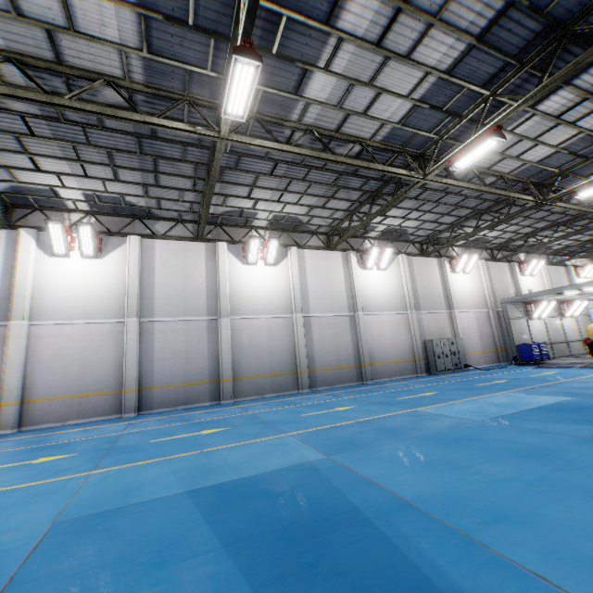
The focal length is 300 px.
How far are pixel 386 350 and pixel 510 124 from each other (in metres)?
12.3

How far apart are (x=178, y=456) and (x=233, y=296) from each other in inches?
381

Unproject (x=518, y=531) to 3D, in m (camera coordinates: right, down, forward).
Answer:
(2.12, 2.25, 2.83)

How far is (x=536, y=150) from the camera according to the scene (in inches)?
475

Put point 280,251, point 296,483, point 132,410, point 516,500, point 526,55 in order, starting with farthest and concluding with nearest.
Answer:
point 280,251
point 132,410
point 526,55
point 296,483
point 516,500

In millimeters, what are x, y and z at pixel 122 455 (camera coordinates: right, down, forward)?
(-3886, 3555, 6633)

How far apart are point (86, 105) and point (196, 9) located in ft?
11.1

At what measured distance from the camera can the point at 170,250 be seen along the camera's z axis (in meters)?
14.5

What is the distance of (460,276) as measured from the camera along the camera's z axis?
2212 centimetres

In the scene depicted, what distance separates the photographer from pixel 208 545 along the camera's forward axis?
304cm

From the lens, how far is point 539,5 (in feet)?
22.2

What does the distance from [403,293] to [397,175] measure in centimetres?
1028

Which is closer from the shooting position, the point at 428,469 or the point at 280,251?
the point at 428,469

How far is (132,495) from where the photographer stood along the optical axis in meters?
4.45

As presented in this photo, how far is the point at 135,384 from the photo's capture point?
12586 millimetres

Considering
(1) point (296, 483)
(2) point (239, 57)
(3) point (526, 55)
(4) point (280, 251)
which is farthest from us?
(4) point (280, 251)

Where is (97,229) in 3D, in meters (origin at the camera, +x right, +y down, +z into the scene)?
(-9.10, -3.08, 13.58)

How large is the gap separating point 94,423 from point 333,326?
1180 cm

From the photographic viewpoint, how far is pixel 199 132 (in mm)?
8078

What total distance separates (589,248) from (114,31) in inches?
1441

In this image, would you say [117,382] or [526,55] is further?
[117,382]

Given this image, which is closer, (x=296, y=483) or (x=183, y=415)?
(x=296, y=483)

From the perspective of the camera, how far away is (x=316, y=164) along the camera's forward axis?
38.4 feet
